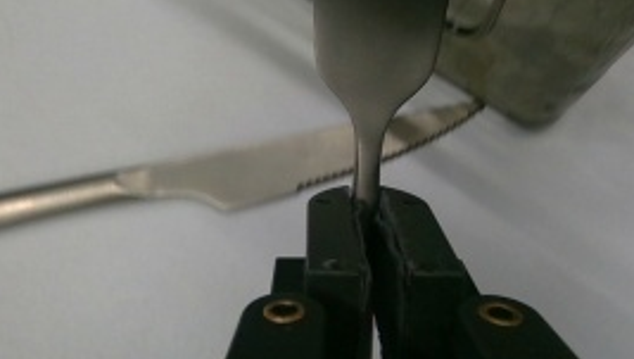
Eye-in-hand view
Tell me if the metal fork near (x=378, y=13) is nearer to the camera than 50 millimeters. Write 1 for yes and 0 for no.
0
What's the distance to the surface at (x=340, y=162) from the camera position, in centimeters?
17.5 centimeters or so.
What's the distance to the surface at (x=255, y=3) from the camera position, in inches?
The camera is 7.7 inches from the surface at (x=255, y=3).
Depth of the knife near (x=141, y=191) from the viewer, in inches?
That's 6.8 inches.
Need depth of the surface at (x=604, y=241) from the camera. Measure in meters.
It's 0.165 meters away.
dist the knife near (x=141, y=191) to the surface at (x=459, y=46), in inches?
Looks like 4.5 inches.
